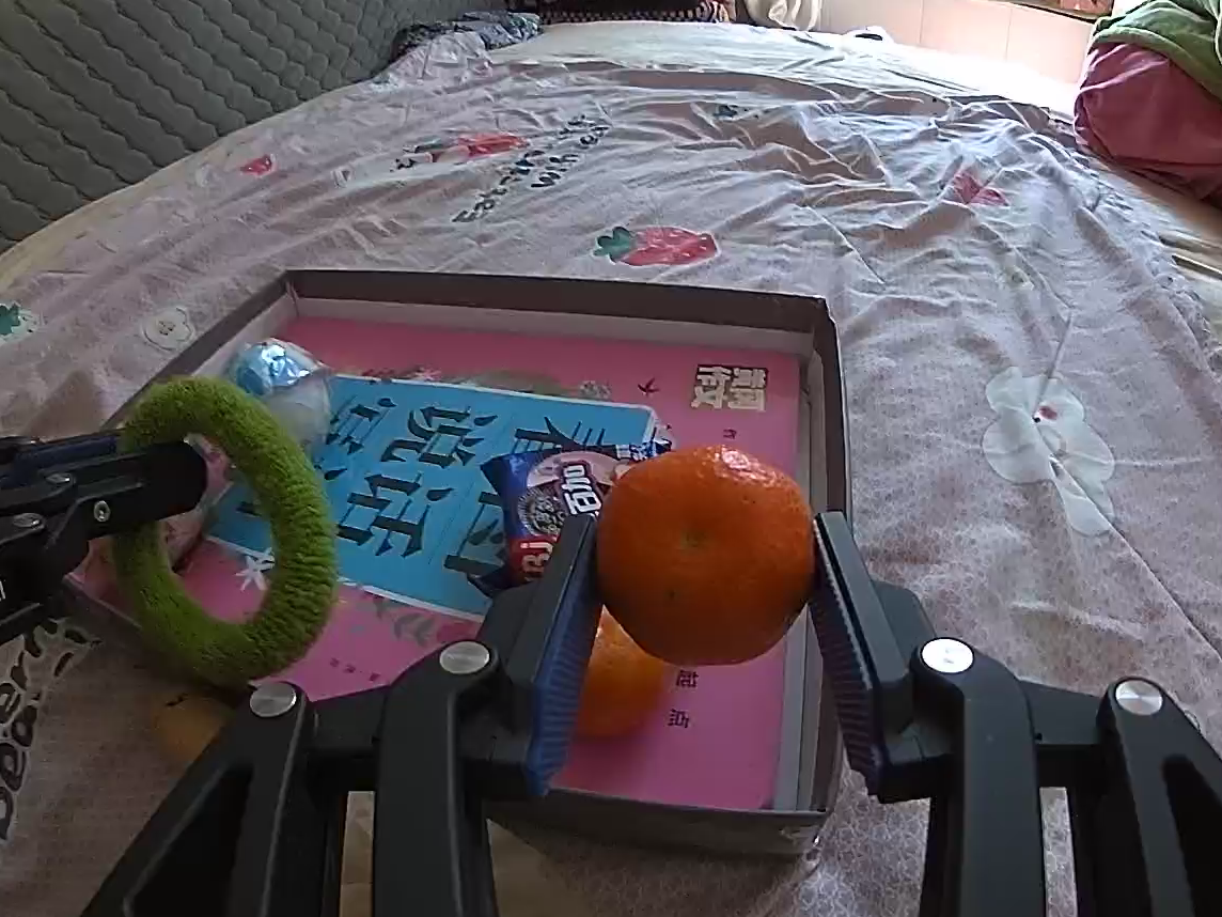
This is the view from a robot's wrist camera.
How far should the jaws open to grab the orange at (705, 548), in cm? 3.5
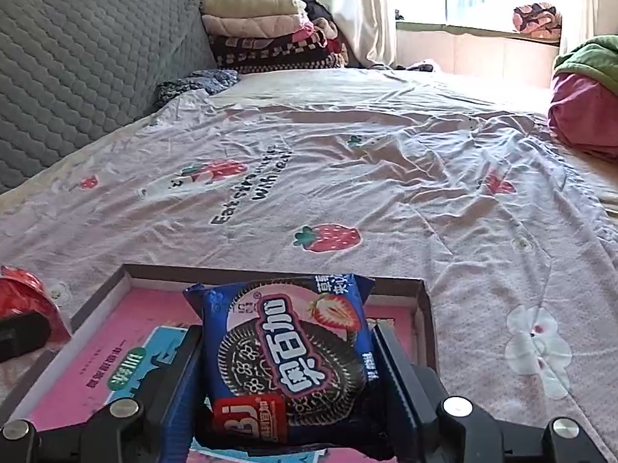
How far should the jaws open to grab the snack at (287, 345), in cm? 4.6
